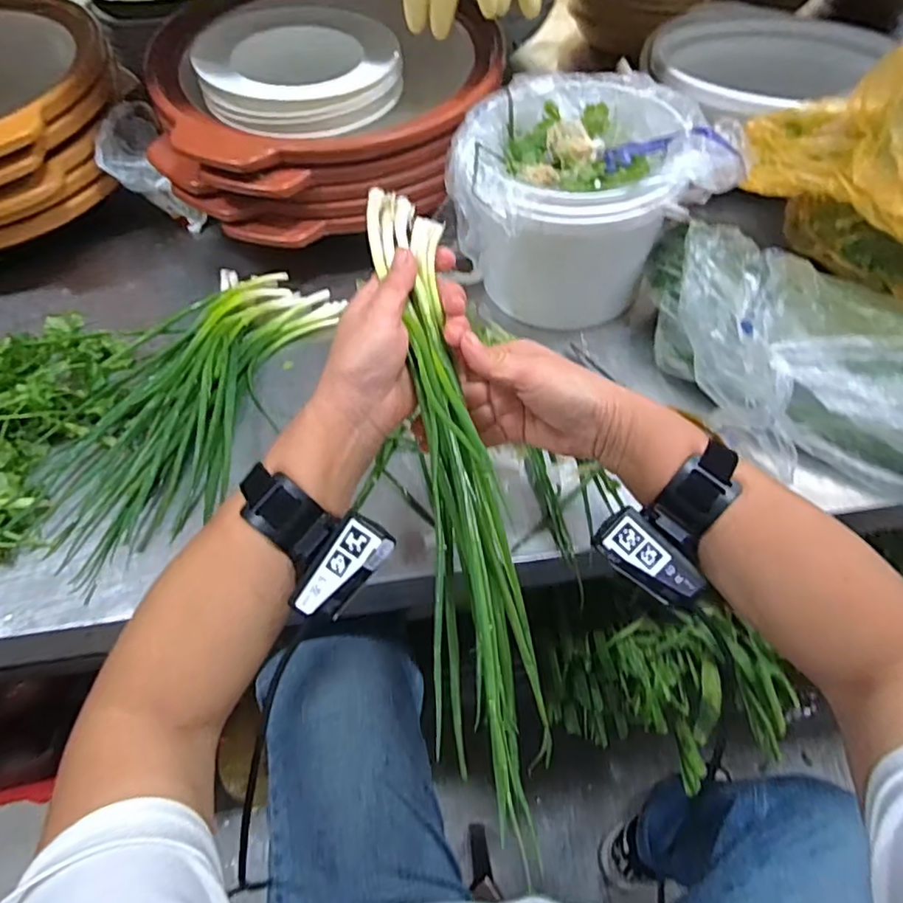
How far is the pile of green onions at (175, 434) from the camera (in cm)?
54.4
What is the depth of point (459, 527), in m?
0.342
